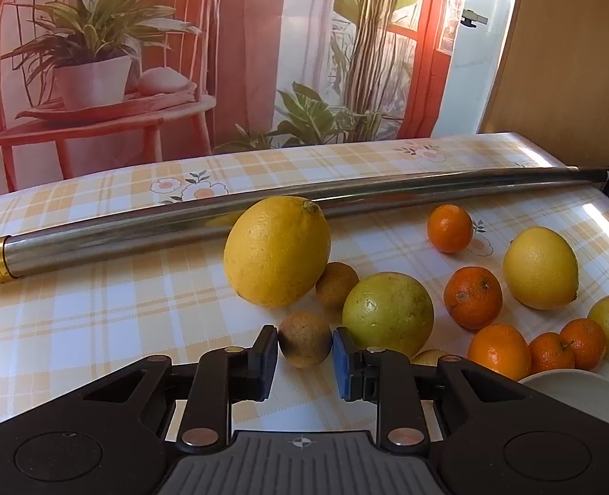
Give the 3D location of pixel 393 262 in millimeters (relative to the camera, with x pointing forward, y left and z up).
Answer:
(240, -63, -10)

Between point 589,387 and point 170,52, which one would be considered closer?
point 589,387

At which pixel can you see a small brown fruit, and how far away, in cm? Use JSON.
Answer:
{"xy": [303, 340], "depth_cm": 13.9}

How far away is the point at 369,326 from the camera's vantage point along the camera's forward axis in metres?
0.16

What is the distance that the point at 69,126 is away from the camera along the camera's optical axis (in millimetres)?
494

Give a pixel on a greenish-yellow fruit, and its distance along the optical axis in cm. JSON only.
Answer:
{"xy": [387, 314], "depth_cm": 15.7}

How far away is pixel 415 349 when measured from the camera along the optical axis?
0.533 ft

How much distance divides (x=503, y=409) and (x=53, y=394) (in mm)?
192

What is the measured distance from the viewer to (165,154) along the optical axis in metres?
0.60

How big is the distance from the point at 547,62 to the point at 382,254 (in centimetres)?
58.7

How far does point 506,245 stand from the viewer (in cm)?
27.2

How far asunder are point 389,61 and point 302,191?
52.7 centimetres

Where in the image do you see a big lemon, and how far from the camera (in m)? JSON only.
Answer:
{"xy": [276, 253], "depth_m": 0.164}

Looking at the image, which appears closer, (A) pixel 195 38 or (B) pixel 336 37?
(A) pixel 195 38

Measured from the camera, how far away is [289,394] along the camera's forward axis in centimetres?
16.0

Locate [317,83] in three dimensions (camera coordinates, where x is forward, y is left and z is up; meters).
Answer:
(0.618, -0.025, 0.314)

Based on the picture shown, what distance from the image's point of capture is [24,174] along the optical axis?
0.51 m

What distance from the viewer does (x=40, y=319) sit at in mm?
165

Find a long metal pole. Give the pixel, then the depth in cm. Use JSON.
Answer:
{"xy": [122, 234], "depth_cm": 20.2}

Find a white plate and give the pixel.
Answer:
[590, 402]

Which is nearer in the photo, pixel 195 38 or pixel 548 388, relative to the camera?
pixel 548 388

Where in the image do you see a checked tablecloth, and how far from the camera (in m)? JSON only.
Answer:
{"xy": [74, 333], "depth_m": 0.164}

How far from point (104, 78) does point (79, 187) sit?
321mm
